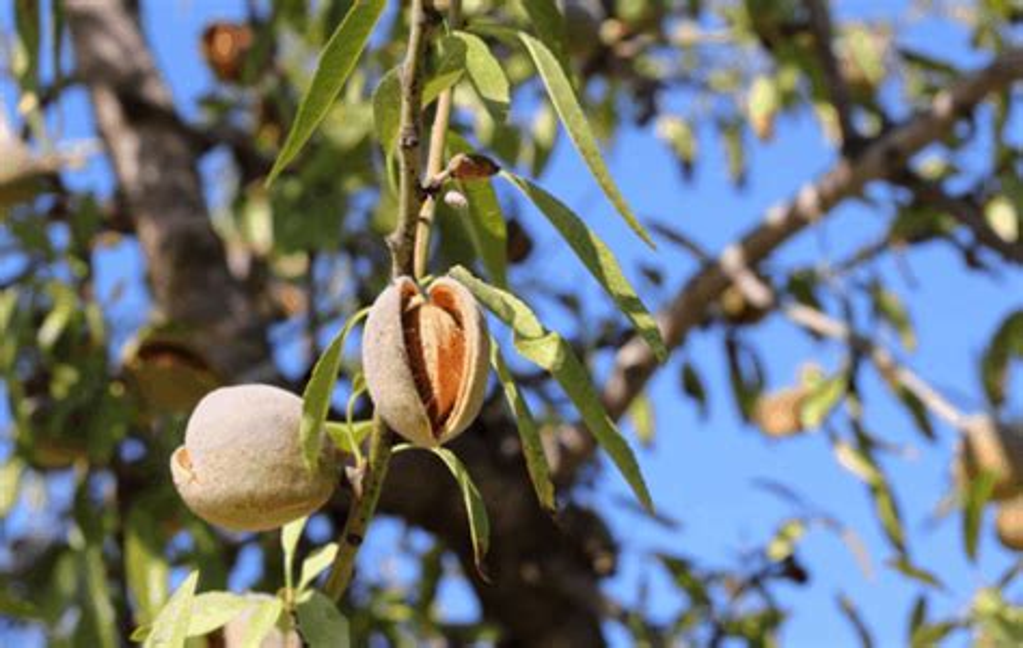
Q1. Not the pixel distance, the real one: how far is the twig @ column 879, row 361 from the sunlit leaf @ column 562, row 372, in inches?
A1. 20.4 inches

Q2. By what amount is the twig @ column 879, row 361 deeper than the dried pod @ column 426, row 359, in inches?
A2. 20.3 inches

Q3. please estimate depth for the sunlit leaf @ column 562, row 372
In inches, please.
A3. 21.3 inches

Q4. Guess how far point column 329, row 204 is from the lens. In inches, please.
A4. 41.6 inches

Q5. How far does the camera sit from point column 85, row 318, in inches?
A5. 42.7 inches

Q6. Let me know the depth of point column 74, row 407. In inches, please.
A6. 39.7 inches

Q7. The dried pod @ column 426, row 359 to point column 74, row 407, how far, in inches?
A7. 20.3 inches

